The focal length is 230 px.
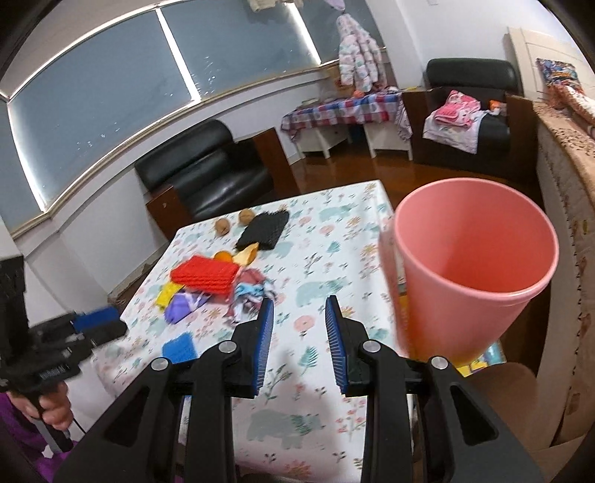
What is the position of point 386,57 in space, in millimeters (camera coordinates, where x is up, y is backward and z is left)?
(1738, -1466, -809)

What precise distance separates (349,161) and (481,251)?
1801mm

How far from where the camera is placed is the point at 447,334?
8.44 inches

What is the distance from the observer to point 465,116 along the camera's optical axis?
92.5 cm

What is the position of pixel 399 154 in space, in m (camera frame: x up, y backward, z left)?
(0.766, -1.702, -0.854)

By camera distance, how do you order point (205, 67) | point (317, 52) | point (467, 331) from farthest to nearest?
point (317, 52) > point (205, 67) > point (467, 331)

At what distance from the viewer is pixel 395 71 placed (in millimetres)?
1514

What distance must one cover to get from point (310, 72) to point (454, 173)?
2.015 metres

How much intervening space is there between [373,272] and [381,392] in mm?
206

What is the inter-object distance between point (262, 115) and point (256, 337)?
7.673 feet

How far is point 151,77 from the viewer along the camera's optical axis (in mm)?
1181

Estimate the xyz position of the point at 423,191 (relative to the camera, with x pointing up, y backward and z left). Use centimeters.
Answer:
(7.8, -29.0, -17.9)

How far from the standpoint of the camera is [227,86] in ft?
5.419

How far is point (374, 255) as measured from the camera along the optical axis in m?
0.271

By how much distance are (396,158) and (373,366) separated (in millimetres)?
1934

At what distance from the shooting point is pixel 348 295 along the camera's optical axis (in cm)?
25.0

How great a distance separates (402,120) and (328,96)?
3.534 feet

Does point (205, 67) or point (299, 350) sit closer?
point (299, 350)

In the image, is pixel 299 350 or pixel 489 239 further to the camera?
pixel 489 239

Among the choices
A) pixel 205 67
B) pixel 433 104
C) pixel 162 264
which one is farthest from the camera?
pixel 205 67

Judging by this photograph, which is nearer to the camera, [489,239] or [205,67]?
[489,239]

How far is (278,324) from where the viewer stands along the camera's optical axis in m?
0.253

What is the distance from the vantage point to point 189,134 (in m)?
1.513
